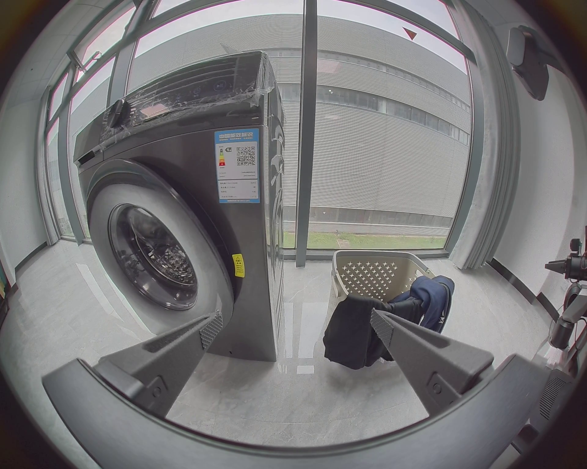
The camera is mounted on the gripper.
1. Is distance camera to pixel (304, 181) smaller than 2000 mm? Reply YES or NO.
YES
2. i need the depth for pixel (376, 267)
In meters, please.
Estimated at 0.620 m.
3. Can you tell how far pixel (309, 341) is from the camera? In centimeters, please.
Close to 59.1 cm.
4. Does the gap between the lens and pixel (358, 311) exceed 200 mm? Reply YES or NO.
YES
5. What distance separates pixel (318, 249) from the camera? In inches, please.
That's 46.6 in.
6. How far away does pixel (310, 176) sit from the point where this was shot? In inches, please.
Maybe 32.2 in.
